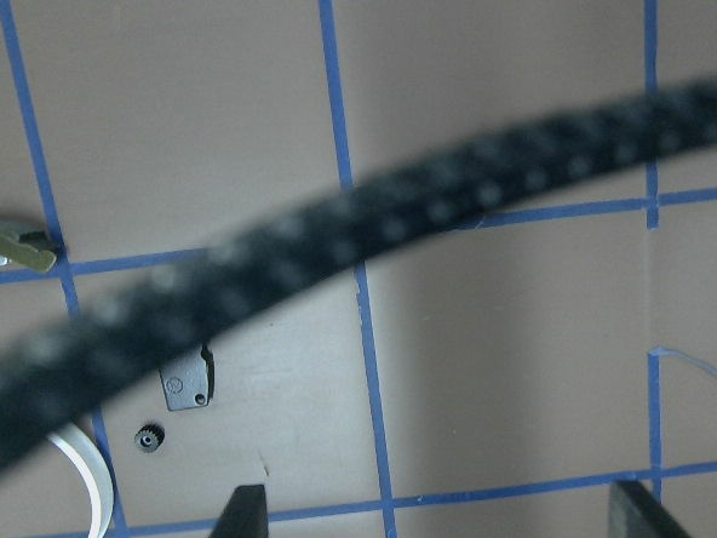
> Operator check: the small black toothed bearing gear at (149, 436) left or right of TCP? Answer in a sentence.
To grasp the small black toothed bearing gear at (149, 436), the jaws have to slide left.
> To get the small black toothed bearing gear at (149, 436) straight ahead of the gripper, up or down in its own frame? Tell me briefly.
Shift down.
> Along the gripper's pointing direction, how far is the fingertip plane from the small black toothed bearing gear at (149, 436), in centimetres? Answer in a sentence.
In the pointing direction, the distance still to close between the jaws and the small black toothed bearing gear at (149, 436) is 31.3 centimetres.
